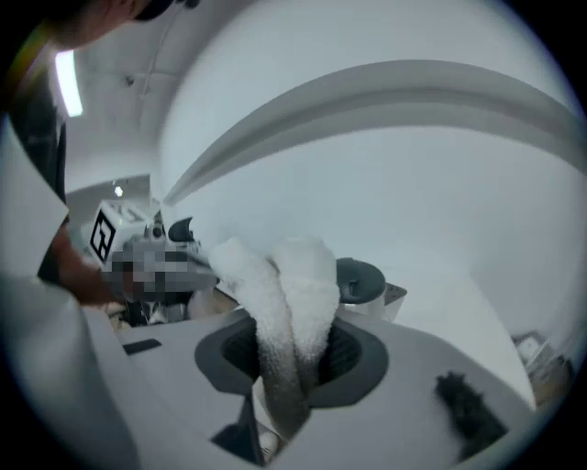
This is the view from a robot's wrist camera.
distance camera the kettle at (362,280) 16.1 cm.
Tell me how far into the scene the cloth at (289,295) sits, measured from the camera. 7.6 cm.
What's the distance to the spot at (243,323) from the camera position? 6.9 cm.
I'd like the distance from the camera to the spot at (178,192). 172.2 cm.
Taking 60 cm as the threshold, is the spot at (396,172) beyond it from the camera? True or false? False.
So which is further, the spot at (244,280) or the spot at (273,241)? The spot at (273,241).
